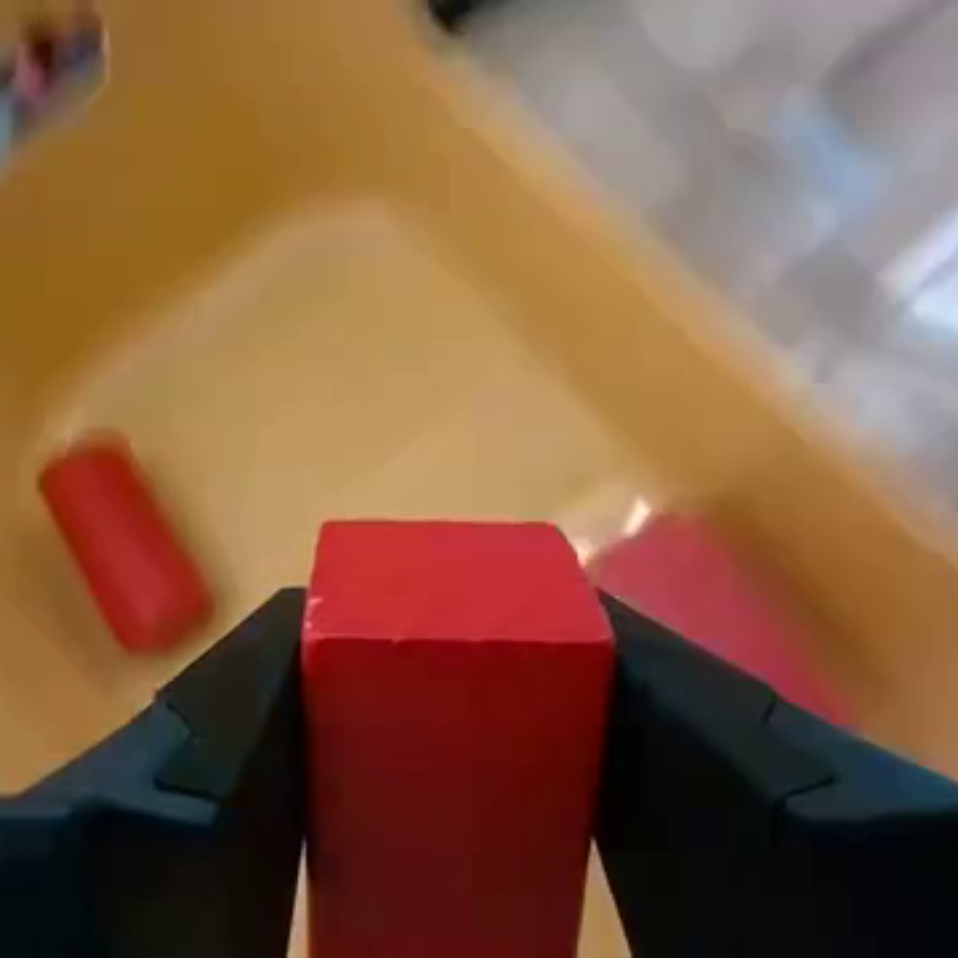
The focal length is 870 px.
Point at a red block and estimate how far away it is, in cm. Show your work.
Position in the image: (459, 647)
Opposite edges: (310, 739), (602, 739)
Apparent span = 602 - 310 = 292 px
Actual span ≈ 2.8 cm
Depth = focal length × actual span / apparent span = 870 × 2.8 / 292 = 8.3 cm
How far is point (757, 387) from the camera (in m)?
0.16
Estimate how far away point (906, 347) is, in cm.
22.6
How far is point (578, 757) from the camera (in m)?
0.08
